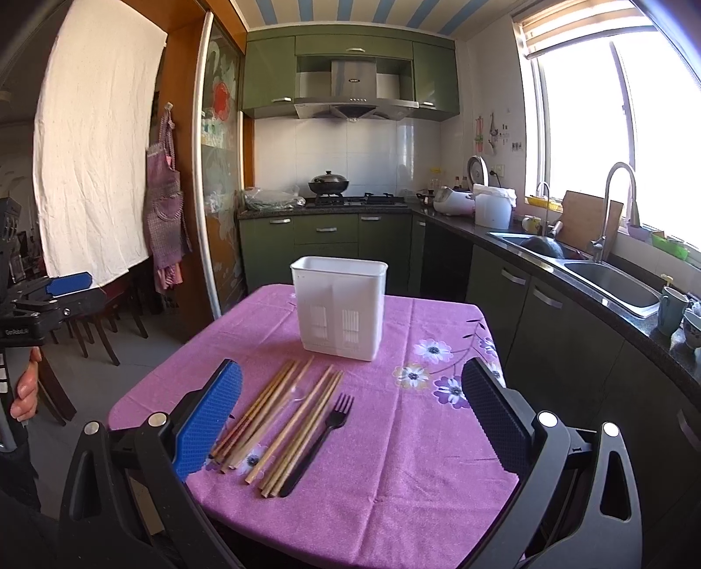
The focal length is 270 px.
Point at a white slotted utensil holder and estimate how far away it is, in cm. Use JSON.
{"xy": [339, 305], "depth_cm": 40.8}
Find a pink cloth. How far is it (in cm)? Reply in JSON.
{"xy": [416, 459], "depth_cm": 26.1}
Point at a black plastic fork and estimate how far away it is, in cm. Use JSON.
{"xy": [322, 437], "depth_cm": 29.4}
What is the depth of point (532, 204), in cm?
124.9
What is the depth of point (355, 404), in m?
0.351
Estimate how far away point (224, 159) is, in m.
1.518
